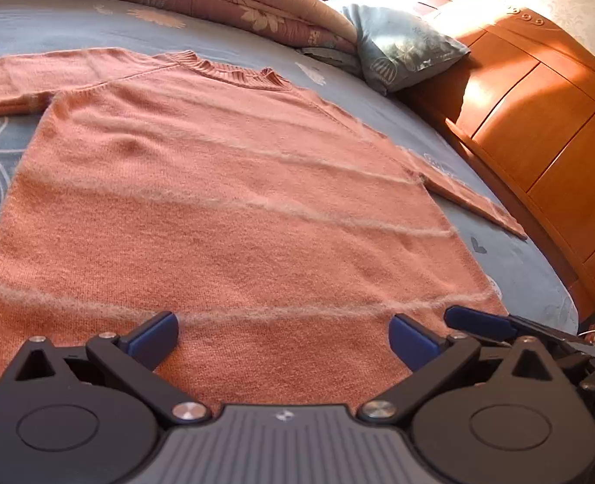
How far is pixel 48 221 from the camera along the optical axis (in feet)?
0.46

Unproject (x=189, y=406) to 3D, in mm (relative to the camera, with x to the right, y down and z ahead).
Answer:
(-23, 36, 62)

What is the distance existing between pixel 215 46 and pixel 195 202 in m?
0.49

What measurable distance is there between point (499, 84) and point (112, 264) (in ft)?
3.67

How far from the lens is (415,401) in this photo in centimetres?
6.2

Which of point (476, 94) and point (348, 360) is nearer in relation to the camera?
point (348, 360)

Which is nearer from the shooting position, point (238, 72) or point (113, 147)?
point (113, 147)

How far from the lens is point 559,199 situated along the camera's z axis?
0.65m

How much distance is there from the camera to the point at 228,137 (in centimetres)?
29.2

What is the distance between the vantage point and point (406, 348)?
0.13 metres

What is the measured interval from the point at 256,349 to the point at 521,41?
4.071ft

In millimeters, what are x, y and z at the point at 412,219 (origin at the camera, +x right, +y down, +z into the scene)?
(133, -25, 357)

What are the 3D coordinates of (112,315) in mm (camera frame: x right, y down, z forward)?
(-85, 34, 129)

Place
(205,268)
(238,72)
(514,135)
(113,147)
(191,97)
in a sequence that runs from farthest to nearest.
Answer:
1. (514,135)
2. (238,72)
3. (191,97)
4. (113,147)
5. (205,268)

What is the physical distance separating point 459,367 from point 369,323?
5.42 inches

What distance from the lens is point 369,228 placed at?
0.970 feet

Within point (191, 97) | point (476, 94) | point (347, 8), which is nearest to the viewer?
point (191, 97)

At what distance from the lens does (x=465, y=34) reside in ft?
3.00

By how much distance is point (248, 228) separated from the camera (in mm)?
214

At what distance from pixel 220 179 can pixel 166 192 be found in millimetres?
51

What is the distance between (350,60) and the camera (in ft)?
3.34

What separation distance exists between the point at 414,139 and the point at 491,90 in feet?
1.41

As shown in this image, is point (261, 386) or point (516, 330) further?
point (516, 330)
